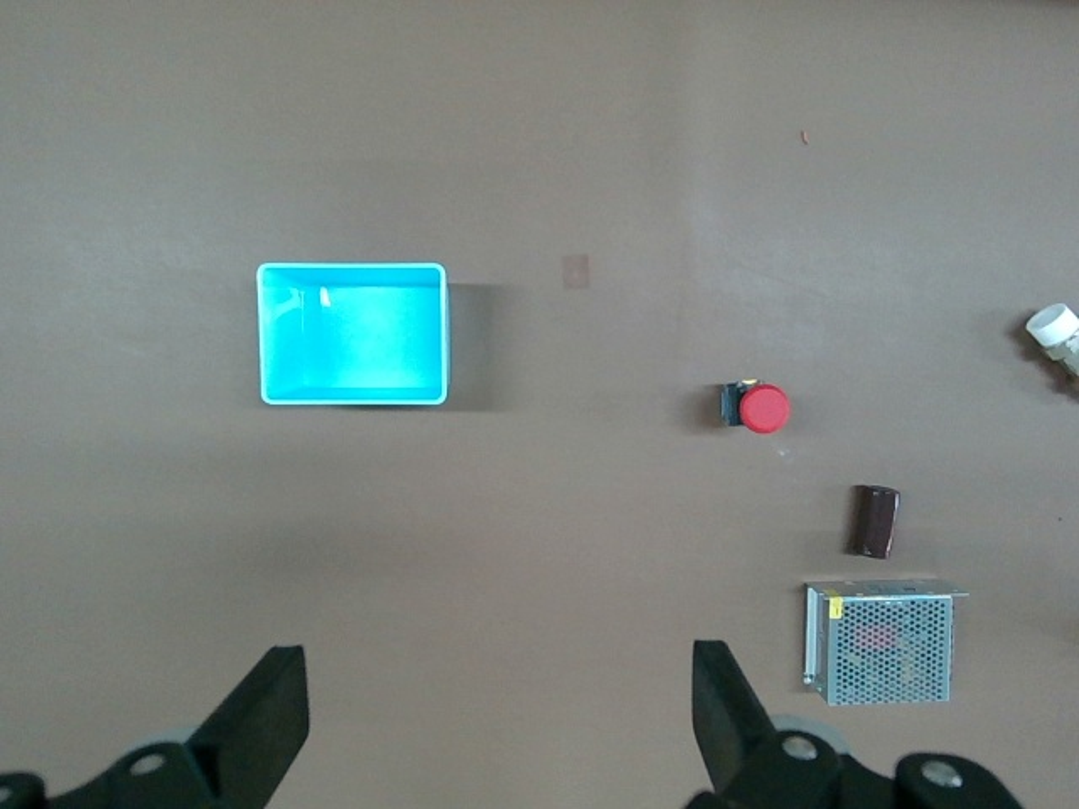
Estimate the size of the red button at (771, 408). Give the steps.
True size ≈ 4.0 cm
Edge pixels: (739, 408), (789, 408)
Apparent size = 789 − 739 = 50 px
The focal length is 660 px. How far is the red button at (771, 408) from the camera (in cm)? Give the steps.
Depth = focal length × true size / apparent size = 660 × 4.0 / 50 = 52.8 cm
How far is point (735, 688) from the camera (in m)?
0.124
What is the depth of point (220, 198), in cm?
55.9
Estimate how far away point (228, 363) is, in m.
0.572
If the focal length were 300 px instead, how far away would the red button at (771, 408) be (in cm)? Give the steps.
Depth = focal length × true size / apparent size = 300 × 4.0 / 50 = 24.0 cm
